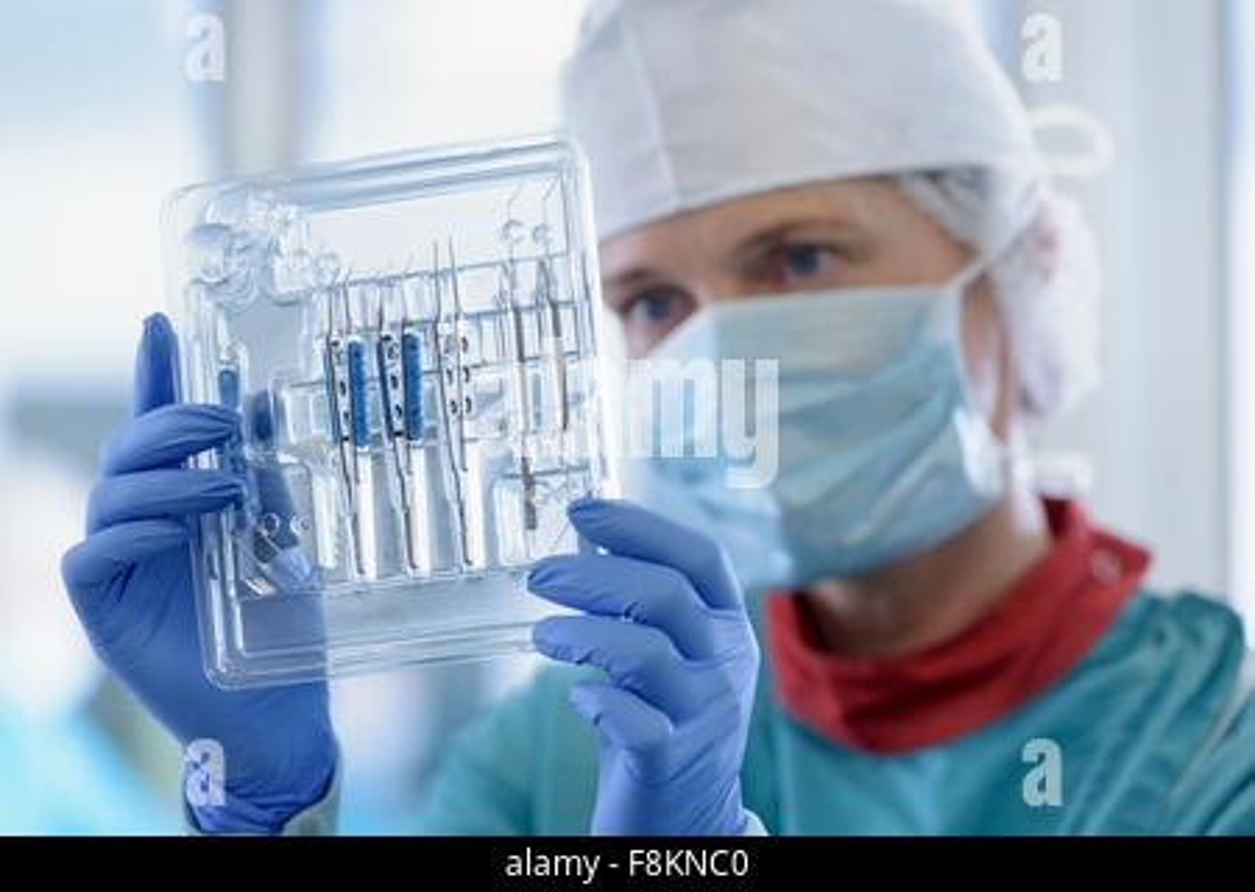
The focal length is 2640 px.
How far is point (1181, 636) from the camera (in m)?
1.171
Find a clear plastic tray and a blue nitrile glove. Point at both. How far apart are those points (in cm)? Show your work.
Clear plastic tray: pixel (389, 402), depth ≈ 97.7 cm
Blue nitrile glove: pixel (163, 606), depth ≈ 102.9 cm
Gap in the image plane ≈ 12.1 cm
Depth gap = 102.9 - 97.7 = 5.2 cm
Total distance = √(gap in the image plane² + depth gap²) = √(12.1² + 5.2²) = 13.2 cm
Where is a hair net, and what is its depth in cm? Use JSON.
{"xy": [1027, 277], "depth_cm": 120.8}
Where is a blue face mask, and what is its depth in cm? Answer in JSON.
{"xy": [829, 433], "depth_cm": 114.5}
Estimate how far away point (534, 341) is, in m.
0.984
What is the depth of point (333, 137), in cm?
132.5
